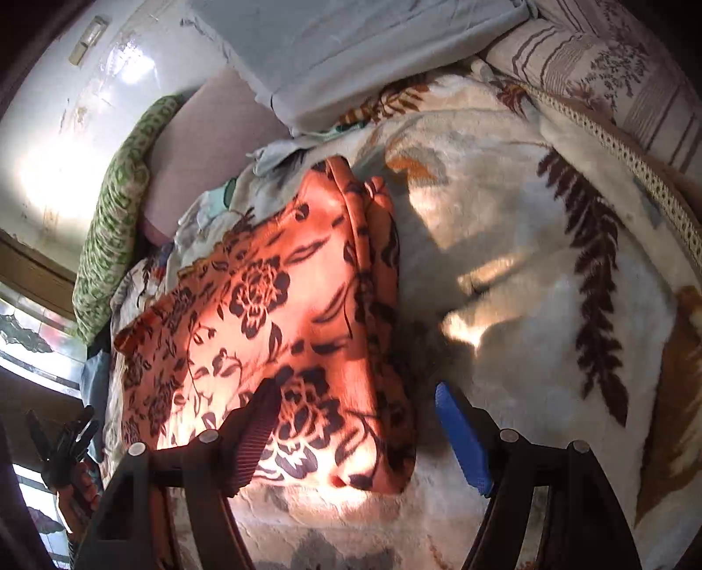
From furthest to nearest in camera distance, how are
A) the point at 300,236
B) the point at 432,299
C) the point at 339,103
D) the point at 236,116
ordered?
1. the point at 236,116
2. the point at 339,103
3. the point at 300,236
4. the point at 432,299

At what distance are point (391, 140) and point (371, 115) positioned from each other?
3.24 inches

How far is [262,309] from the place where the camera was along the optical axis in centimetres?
19.8

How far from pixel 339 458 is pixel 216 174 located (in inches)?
19.08

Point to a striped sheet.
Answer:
(614, 66)

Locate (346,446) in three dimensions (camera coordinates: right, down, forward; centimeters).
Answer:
(-0.5, 6.9, 12.3)

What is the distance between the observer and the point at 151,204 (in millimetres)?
442

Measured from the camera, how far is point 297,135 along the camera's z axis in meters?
0.314

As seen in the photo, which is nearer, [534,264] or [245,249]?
[534,264]

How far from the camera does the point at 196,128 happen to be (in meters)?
0.351

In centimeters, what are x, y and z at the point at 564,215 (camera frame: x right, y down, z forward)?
(14.5, -6.4, 13.8)

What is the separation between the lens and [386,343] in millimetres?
154

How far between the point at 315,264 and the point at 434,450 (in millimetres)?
137

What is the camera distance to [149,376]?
30.0cm

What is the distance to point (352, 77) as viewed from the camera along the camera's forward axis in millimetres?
205

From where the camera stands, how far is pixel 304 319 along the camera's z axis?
0.169m

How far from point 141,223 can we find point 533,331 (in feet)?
2.437

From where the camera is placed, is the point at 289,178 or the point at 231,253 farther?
the point at 289,178
